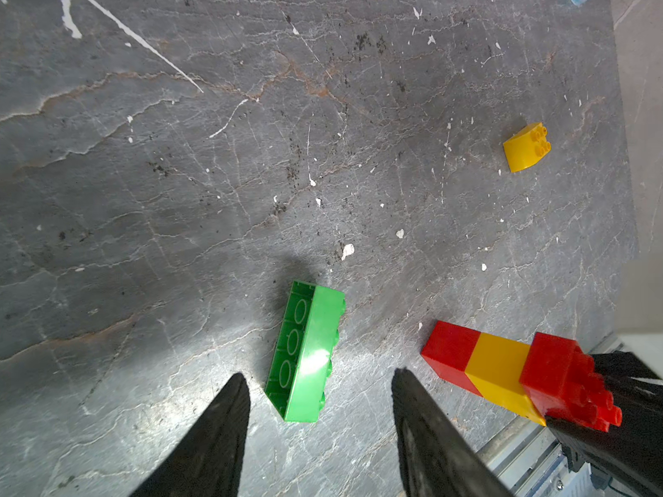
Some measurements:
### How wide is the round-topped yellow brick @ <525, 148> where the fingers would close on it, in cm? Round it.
5 centimeters, roughly.

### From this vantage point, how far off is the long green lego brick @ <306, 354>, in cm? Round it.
It's 14 centimeters away.

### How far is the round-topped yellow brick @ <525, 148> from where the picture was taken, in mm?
Maybe 291 millimeters.

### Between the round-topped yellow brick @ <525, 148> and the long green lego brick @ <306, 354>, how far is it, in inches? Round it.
Straight line: 12 inches.

